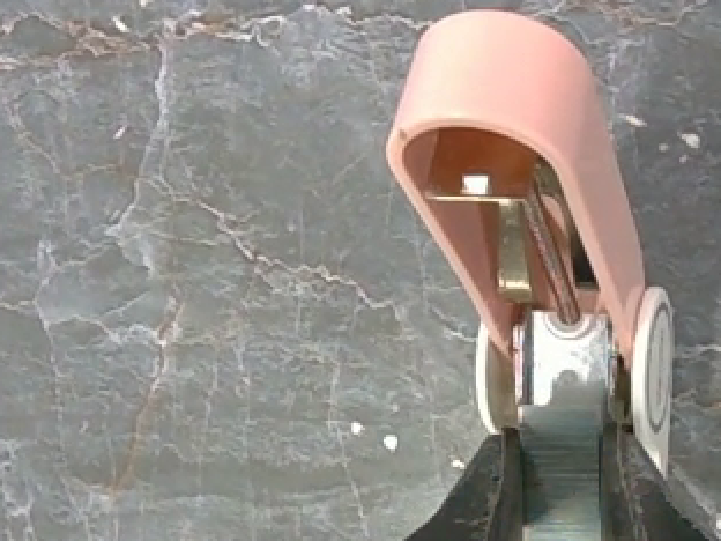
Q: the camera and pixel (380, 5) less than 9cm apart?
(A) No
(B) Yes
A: A
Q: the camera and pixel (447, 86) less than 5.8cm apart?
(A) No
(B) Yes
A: A
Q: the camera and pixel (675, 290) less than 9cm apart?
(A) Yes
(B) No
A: B
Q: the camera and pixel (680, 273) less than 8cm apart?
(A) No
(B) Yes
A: A
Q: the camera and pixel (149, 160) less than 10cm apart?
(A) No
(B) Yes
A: A
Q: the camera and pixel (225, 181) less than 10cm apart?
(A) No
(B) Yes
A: A
